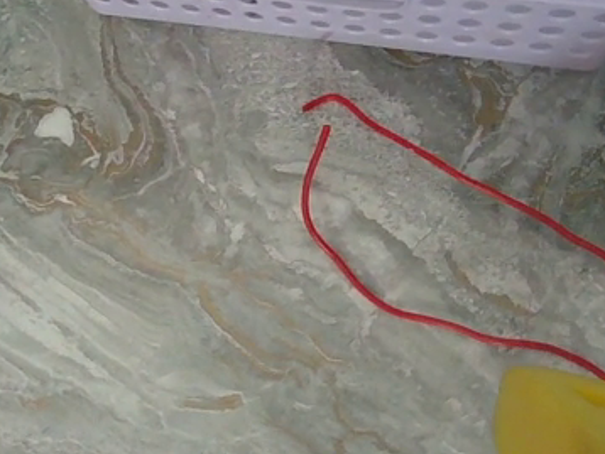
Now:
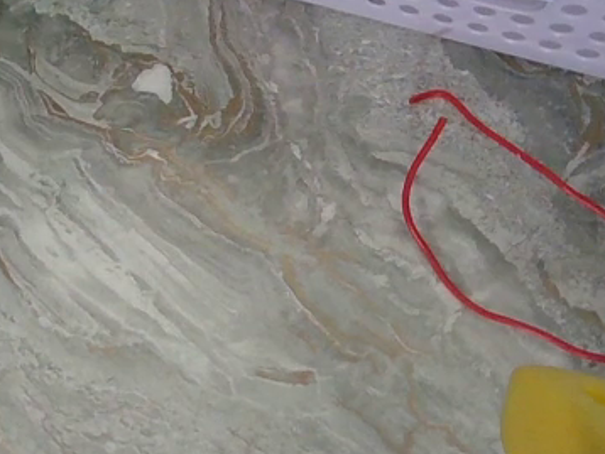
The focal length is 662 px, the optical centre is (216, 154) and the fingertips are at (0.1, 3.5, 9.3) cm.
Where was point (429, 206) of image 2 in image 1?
[334, 213]
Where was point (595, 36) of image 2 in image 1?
[463, 23]
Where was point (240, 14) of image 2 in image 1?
[131, 45]
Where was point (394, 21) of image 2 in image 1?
[279, 31]
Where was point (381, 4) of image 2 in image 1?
[259, 18]
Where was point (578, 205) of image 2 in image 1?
[478, 191]
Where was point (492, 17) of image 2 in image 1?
[363, 18]
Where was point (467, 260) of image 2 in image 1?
[376, 261]
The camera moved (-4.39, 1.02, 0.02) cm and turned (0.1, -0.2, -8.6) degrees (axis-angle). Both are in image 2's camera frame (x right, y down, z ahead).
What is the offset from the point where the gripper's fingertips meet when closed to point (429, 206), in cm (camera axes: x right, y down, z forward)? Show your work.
Match in image 1: (334, 213)
Lens distortion: small
Corrected for the turn = (334, 213) rotated by (-0.1, 0.2, 8.6) degrees = (326, 231)
Parallax in x = 326 - 429 = -103 px
Pixels from centre = 326 - 216 = 110 px
Depth = (focal length × move right - pixels from centre × move ahead) / parallax = (662 × (-4.39) - 110 × 0.02) / (-103) = (-2906.18 - 2.2) / (-103) = -2908.38 / (-103) = 28.2 cm
Right of the camera = (x - centre x) × depth / focal length = (429 - 216) × 28.2 / 662 = 9.1 cm
Down from the camera = (y - centre y) × depth / focal length = (206 - 154) × 28.2 / 662 = 2.2 cm
Offset = (right, down, depth) - fingertips = (9.1, 2.2, 28.2) - (0.1, 3.5, 9.3) = (9.0, -1.3, 18.9) cm
If I closed now, would that point be between the fingertips? no
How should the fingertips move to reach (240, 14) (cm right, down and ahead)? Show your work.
Match in image 1: (131, 45)
Lens distortion: small
Corrected for the turn = (131, 45) rotated by (-0.1, 0.2, 8.6) degrees = (151, 35)
Parallax in x = 151 - 240 = -89 px
Pixels from centre = 151 - 216 = -65 px
Depth = (focal length × move right - pixels from centre × move ahead) / parallax = (662 × (-4.39) - (-65) × 0.02) / (-89) = (-2906.18 - (-1.3)) / (-89) = -2904.88 / (-89) = 32.6 cm
Right of the camera = (x - centre x) × depth / focal length = (240 - 216) × 32.6 / 662 = 1.2 cm
Down from the camera = (y - centre y) × depth / focal length = (14 - 154) × 32.6 / 662 = -6.9 cm
Offset = (right, down, depth) - fingertips = (1.2, -6.9, 32.6) - (0.1, 3.5, 9.3) = (1.1, -10.4, 23.3) cm
If I closed now, would that point be between the fingertips? no
